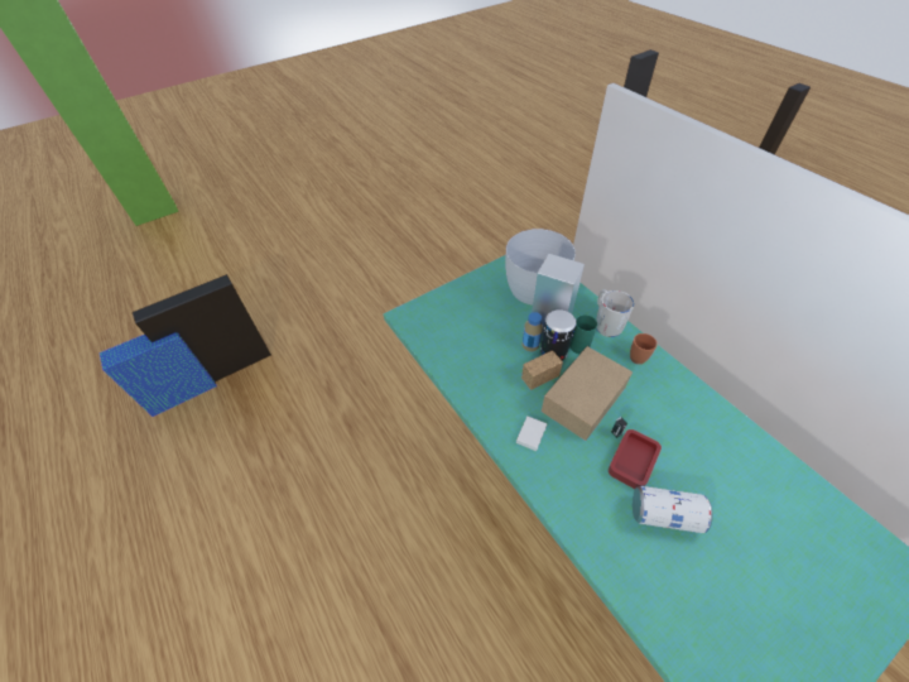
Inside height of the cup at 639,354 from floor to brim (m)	0.062 metres
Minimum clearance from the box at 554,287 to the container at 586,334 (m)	0.021 metres
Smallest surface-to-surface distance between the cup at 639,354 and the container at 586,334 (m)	0.087 metres
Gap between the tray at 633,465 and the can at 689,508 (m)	0.009 metres
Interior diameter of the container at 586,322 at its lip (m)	0.048 metres
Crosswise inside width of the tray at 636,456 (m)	0.057 metres
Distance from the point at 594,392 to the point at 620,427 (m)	0.088 metres
